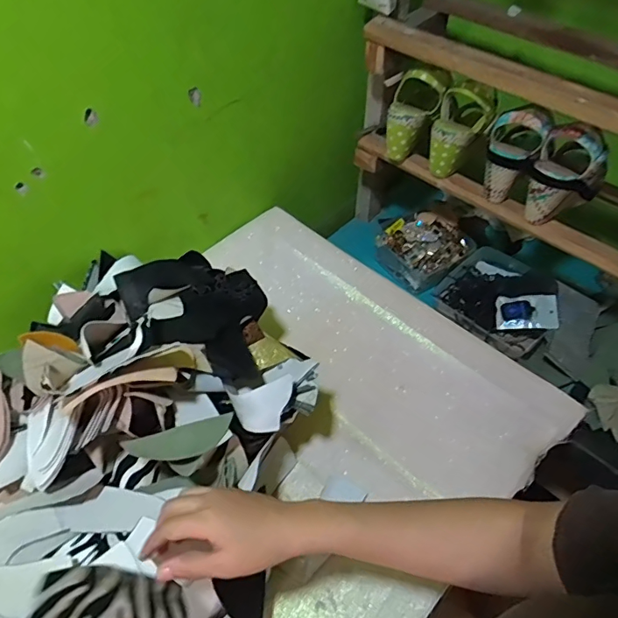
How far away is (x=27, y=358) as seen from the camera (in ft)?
1.53

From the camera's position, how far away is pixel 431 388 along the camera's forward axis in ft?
2.27

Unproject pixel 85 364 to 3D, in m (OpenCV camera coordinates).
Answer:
(-0.224, 0.056, 0.491)

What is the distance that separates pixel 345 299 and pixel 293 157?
32.7cm

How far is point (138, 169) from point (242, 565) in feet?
1.68

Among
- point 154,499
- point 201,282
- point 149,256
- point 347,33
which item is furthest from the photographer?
point 347,33

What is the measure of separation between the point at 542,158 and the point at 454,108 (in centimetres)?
22.8

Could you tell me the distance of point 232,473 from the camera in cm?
51.7

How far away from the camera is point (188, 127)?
0.68 m

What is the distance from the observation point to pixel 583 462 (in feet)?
2.47

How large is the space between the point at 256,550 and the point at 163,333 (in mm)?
257

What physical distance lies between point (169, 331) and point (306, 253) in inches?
13.66

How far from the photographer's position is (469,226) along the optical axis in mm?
1103

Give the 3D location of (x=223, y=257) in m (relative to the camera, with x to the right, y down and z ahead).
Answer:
(-0.143, -0.086, 0.820)

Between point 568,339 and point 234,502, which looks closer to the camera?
point 234,502

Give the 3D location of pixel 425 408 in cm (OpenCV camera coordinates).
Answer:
(16.2, 13.8, 67.8)

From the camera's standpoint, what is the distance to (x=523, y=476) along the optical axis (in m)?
0.63

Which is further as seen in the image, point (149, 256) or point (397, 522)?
point (149, 256)

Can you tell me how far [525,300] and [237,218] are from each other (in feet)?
1.71

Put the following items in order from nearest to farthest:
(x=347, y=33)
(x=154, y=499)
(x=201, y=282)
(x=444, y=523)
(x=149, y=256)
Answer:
(x=444, y=523) < (x=154, y=499) < (x=201, y=282) < (x=149, y=256) < (x=347, y=33)

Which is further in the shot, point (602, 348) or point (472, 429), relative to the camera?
point (602, 348)

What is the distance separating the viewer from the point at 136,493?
0.52 m

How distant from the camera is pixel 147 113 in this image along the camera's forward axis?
62.5 centimetres
